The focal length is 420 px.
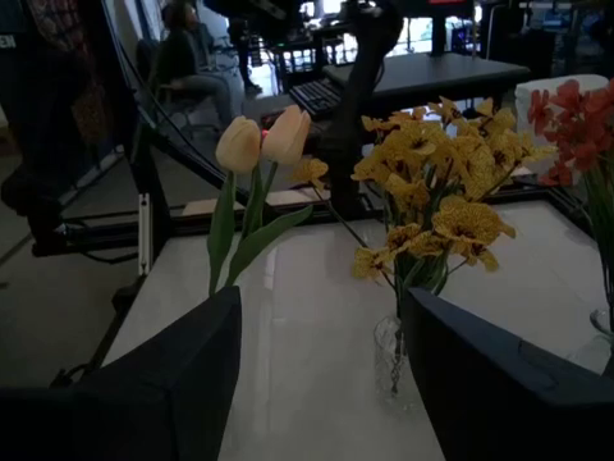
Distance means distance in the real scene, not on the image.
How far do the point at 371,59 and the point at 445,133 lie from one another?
0.51 metres

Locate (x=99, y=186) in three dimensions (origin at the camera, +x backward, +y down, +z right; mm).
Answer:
(-3443, -380, -1790)

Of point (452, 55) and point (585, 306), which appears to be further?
point (452, 55)

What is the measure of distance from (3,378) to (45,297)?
552 millimetres

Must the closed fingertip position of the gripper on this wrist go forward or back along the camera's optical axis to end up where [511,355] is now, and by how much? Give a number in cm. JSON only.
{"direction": "back", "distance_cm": 4.0}

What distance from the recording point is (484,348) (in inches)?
2.86

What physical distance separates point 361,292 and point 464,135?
35.6cm

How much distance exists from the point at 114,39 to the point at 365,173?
52.9 centimetres

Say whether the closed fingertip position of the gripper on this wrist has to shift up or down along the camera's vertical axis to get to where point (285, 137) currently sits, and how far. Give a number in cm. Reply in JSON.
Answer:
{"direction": "up", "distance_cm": 8.7}

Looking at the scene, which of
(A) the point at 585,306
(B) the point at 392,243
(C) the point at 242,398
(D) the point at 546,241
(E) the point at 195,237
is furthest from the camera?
(E) the point at 195,237

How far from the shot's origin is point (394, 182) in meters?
0.28

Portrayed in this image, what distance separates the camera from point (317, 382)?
0.47 m

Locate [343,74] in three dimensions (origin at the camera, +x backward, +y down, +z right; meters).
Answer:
(-1.312, -0.492, 0.113)

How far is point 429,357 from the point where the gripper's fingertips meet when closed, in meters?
0.03

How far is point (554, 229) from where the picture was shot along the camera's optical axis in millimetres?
686

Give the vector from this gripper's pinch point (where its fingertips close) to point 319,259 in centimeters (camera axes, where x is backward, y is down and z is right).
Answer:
(-57.1, 2.9, 1.4)

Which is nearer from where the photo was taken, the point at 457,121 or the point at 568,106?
the point at 457,121

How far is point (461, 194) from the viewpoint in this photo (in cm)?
27.5

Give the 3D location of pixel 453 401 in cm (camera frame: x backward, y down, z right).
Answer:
(-8.1, 3.3, 2.8)

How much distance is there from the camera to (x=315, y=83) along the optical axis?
1.44 m

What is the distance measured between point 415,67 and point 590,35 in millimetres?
3714

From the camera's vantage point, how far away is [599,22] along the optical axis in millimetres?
3869

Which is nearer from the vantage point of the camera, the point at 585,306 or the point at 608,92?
the point at 608,92

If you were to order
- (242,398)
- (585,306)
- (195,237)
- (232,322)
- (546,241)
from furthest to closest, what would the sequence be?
(195,237)
(546,241)
(585,306)
(242,398)
(232,322)

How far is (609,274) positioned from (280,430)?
1.111 feet

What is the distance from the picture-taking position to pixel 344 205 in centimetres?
78.2

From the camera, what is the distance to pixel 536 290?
568 mm
